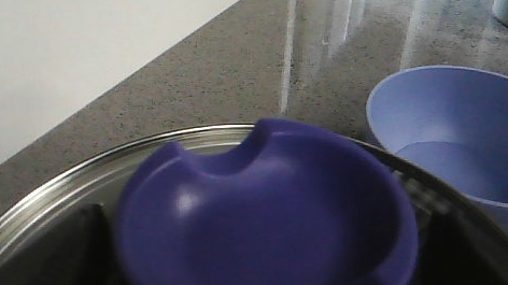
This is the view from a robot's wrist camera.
[INFO] the lighter blue bowl seen at <481, 128> sideways correction: 171 millimeters to the right
[INFO] gripper advance to level with the lighter blue bowl seen at <481, 128>: 286 millimeters
